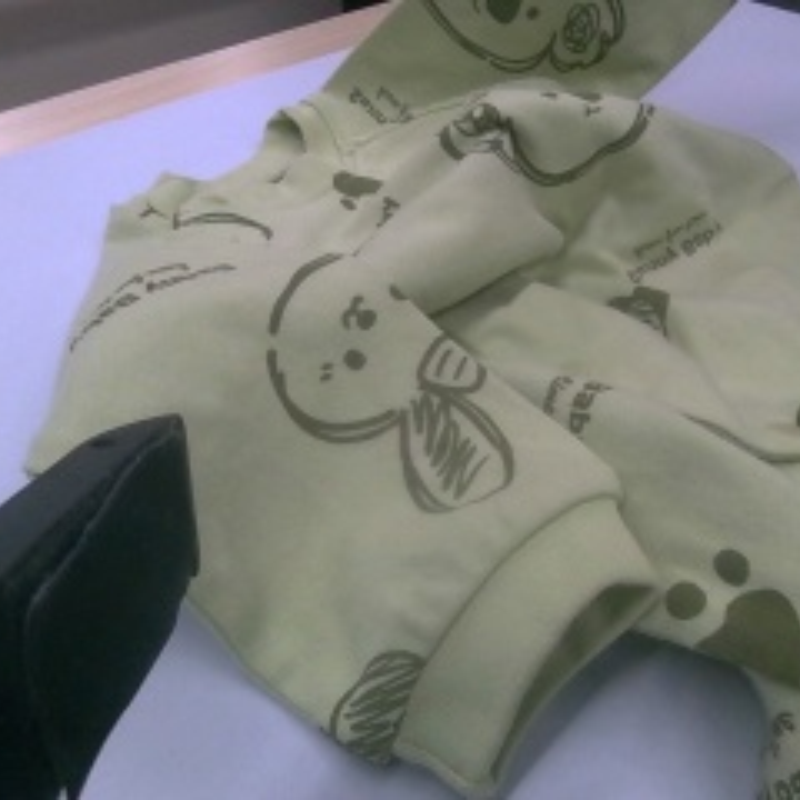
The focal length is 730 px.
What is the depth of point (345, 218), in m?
0.27
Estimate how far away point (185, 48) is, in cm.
146.2
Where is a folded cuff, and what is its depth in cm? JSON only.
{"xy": [535, 635], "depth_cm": 13.1}
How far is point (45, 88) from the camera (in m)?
1.31
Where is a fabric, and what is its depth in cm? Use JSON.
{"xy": [668, 255], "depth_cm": 26.0}
